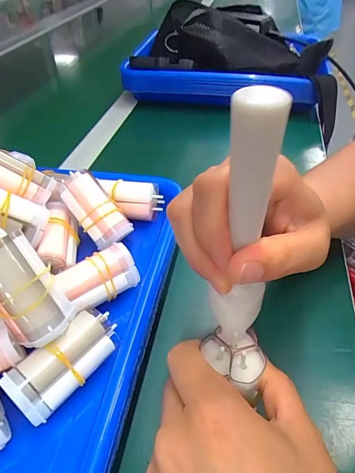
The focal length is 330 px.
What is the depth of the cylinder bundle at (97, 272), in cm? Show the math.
Endpoints: (58, 291), (129, 251)
Actual span ≈ 5.9 cm
Span in pixels = √((129 - 58)² + (291 - 251)²) = 81 px
Distance from the camera = focal length × actual span / span in pixels = 330 × 5.9 / 81 = 24.0 cm
